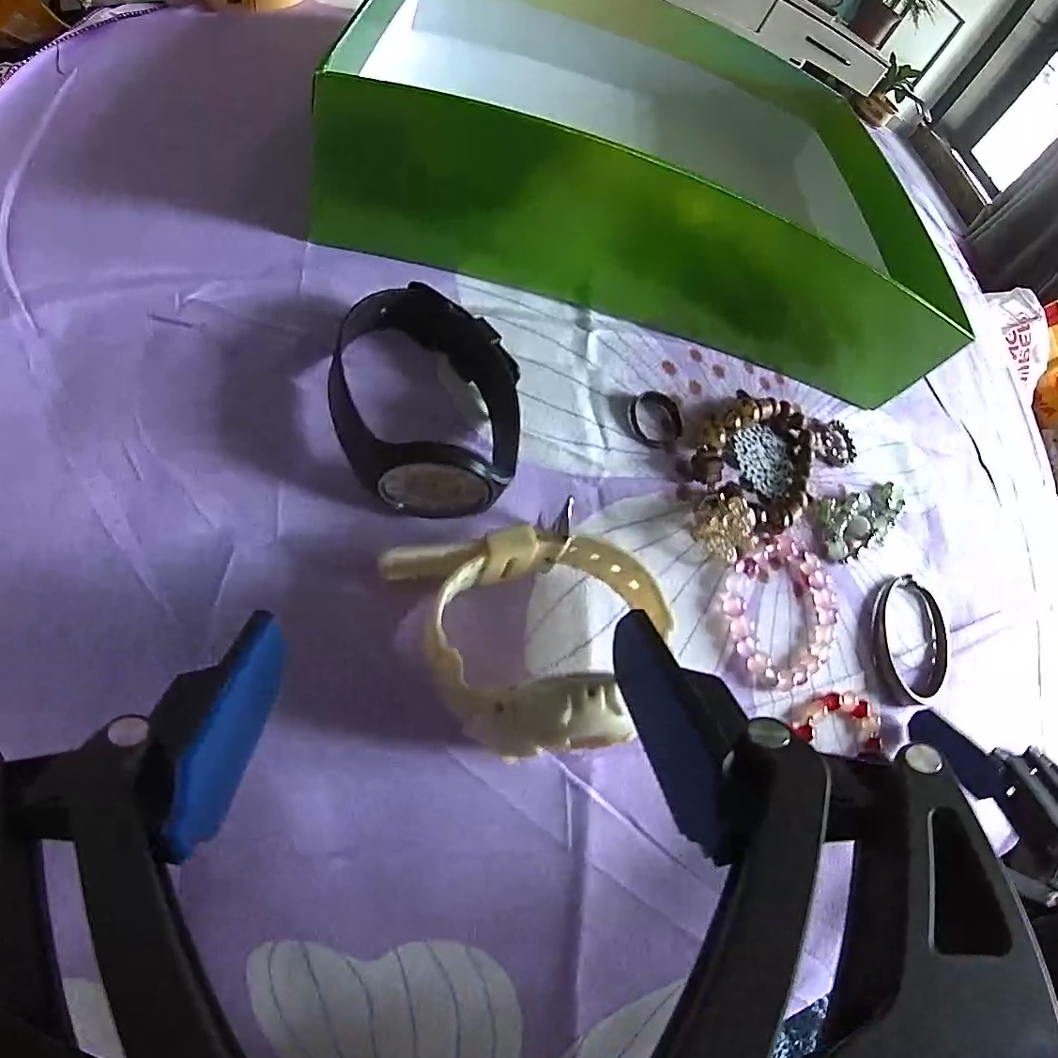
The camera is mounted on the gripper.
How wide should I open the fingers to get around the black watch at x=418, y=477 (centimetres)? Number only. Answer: 6
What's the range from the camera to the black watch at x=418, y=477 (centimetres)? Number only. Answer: 15
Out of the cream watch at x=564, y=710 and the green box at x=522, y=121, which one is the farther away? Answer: green box
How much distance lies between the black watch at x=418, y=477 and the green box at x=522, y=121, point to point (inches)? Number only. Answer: 4
